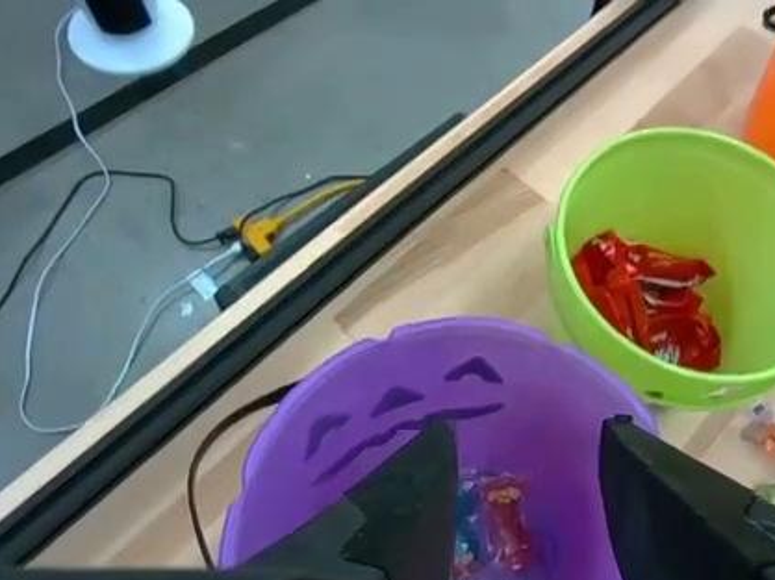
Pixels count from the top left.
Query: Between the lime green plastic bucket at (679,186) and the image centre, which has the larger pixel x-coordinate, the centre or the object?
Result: the object
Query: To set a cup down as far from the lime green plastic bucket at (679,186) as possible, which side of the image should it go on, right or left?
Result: left
